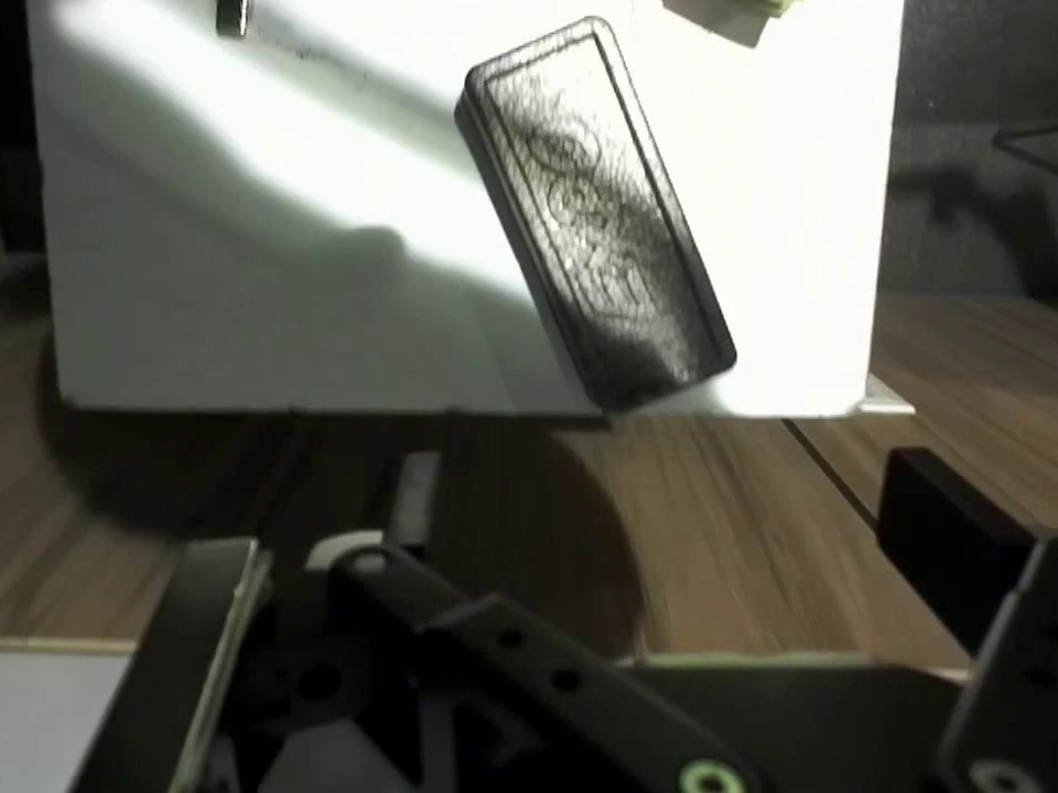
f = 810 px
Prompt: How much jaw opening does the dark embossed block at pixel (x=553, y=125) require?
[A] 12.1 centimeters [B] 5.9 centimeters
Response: [B] 5.9 centimeters

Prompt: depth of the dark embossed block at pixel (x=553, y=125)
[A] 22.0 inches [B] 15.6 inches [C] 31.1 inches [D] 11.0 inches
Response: [D] 11.0 inches

